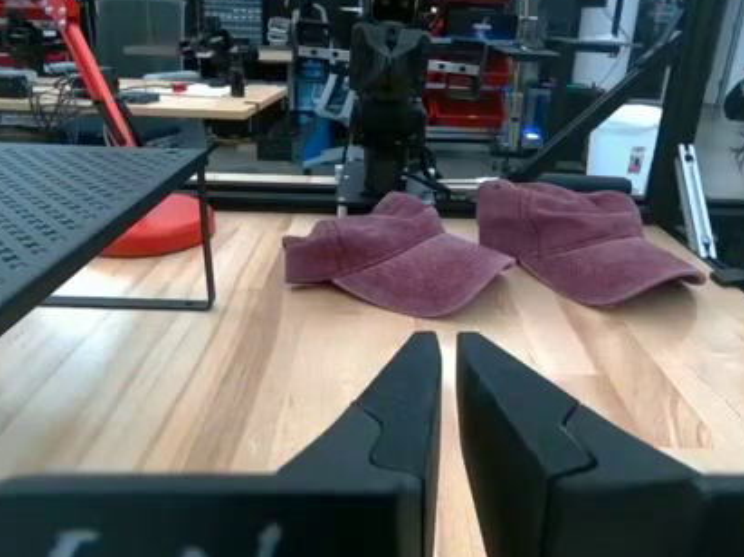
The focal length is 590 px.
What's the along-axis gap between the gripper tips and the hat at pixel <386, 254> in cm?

~40.7cm

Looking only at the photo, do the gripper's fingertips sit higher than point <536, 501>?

yes

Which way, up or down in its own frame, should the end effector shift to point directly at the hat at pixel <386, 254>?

down

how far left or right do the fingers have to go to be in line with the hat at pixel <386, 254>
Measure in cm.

left by 2.2cm

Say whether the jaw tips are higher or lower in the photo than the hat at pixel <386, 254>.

lower

